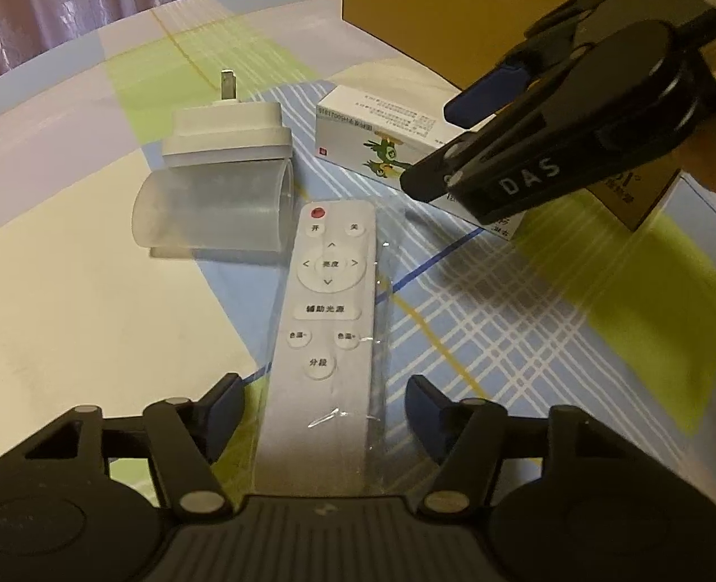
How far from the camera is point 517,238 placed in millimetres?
221

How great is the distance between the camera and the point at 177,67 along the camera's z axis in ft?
0.959

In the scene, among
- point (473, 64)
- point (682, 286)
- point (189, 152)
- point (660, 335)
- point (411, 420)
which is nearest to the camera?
point (411, 420)

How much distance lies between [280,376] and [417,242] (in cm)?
10.2

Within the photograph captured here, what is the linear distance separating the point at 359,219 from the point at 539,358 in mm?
110

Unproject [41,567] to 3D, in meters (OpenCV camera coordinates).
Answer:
(-0.042, 0.039, 0.035)

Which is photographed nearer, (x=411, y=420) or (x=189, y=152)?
(x=411, y=420)

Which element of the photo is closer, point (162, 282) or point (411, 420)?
point (411, 420)

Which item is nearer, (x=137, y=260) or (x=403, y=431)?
(x=403, y=431)

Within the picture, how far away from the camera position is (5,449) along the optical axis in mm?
129

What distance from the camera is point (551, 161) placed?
9.3cm

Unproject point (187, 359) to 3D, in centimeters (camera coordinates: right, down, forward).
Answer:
(-7.3, 3.0, 16.8)

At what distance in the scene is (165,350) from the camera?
16.8cm

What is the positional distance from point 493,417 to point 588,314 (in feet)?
0.457

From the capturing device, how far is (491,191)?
0.110 m

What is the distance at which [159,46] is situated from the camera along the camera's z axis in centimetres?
31.5

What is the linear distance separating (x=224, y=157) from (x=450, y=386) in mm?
142

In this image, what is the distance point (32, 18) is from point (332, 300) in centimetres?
133.8

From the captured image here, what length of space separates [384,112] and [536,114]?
12.6 centimetres

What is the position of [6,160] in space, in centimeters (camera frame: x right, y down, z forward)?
(-26.6, -9.9, 22.3)

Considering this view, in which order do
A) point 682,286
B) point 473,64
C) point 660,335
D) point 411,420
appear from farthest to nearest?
1. point 473,64
2. point 682,286
3. point 660,335
4. point 411,420

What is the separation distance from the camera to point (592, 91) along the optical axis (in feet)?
0.265

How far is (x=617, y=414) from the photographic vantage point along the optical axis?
169 millimetres
